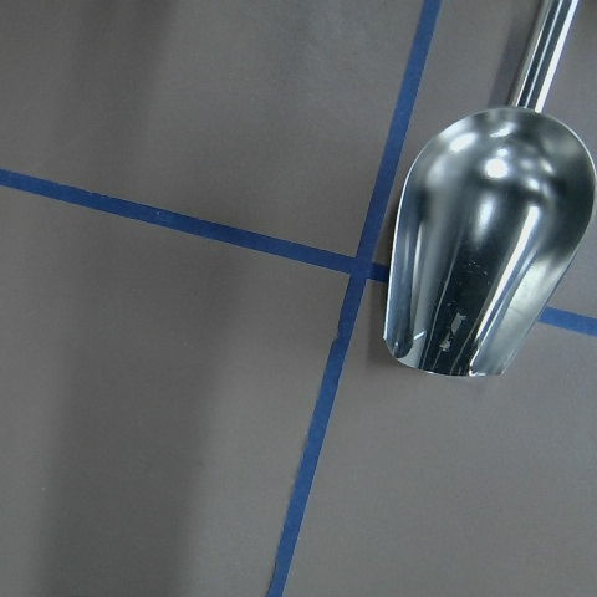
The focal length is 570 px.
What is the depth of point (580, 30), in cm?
33.0
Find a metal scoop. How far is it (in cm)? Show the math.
Pixel: (499, 195)
Opposite edges: (422, 150), (586, 226)
Apparent span = sqrt((586 - 422)^2 + (226 - 150)^2) = 181 px
Physical span: about 9.4 cm
Distance = focal length * physical span / apparent span = 570 * 9.4 / 181 = 29.6 cm
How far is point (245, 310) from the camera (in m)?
0.344
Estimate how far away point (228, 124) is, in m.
0.344
